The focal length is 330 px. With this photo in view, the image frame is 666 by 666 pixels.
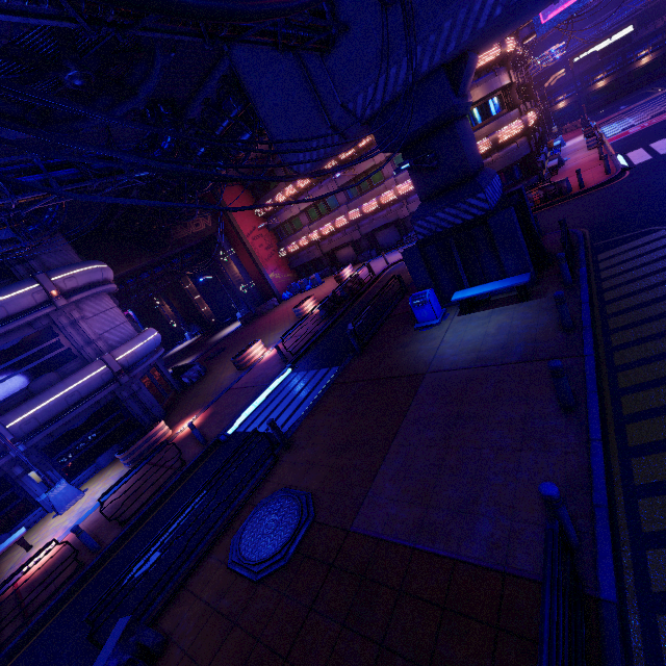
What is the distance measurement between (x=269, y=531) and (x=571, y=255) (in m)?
12.9

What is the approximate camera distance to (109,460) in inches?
668

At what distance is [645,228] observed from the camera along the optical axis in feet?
37.4

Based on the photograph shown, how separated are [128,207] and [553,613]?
93.6ft

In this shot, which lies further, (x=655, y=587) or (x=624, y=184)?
(x=624, y=184)

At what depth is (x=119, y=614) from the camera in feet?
25.4

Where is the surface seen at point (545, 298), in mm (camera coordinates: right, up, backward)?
(6565, 1076, -10273)

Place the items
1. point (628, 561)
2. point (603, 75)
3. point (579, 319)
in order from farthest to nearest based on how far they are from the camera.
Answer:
point (603, 75), point (579, 319), point (628, 561)

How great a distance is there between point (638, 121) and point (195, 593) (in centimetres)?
4182

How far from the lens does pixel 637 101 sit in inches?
1467

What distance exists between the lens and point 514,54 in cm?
2328

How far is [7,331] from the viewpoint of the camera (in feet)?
49.3

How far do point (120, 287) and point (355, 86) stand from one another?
2756 cm

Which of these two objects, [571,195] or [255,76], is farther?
[571,195]

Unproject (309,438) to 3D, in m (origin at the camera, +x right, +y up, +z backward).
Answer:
(-0.70, -3.14, -9.91)

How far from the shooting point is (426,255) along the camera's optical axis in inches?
502

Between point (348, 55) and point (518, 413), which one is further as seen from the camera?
point (348, 55)

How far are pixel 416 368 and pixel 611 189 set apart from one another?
1505cm

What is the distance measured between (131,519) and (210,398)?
7760 millimetres

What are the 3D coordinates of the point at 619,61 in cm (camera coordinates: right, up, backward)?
(4189, 3961, -4866)

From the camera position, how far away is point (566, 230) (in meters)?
11.8

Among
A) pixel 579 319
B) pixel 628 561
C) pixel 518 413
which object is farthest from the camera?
pixel 579 319

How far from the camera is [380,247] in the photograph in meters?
31.2
